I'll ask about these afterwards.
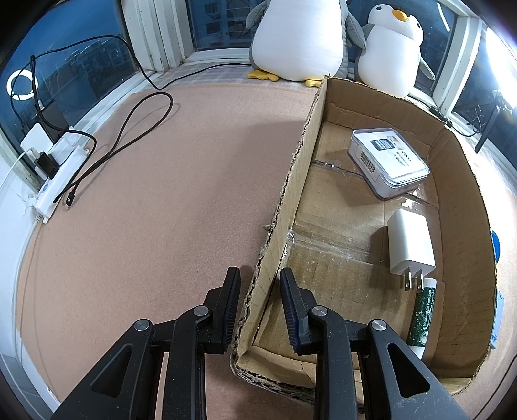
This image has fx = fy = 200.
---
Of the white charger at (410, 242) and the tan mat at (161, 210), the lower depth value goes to the white charger.
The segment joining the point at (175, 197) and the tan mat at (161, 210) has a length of 2 centimeters.
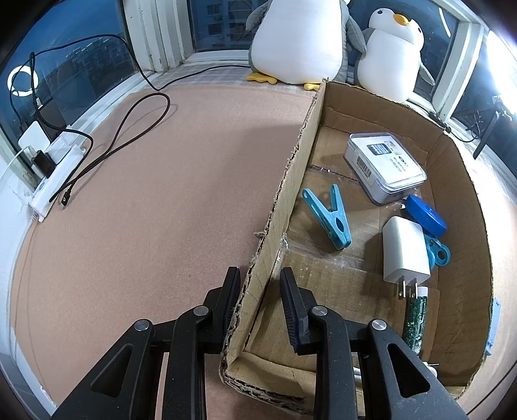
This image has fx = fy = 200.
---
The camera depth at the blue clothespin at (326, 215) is 14 centimeters.
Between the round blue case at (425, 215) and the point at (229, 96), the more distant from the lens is the point at (229, 96).
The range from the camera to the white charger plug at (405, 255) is 11 centimeters.
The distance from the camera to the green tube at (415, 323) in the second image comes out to 9 centimeters.
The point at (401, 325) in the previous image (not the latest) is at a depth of 11 centimeters.
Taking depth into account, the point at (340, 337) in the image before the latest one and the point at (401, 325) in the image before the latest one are 10 centimeters apart.
